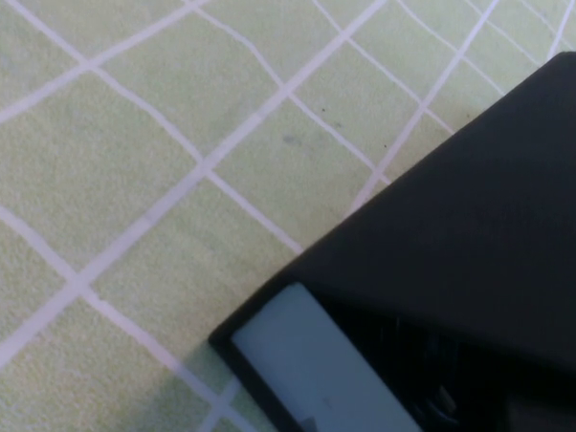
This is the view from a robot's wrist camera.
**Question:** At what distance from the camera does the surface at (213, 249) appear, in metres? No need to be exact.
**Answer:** 0.14 m.

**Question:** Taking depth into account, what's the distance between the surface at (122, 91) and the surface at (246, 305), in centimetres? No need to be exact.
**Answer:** 7 cm.

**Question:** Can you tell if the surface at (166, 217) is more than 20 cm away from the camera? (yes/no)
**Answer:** No.

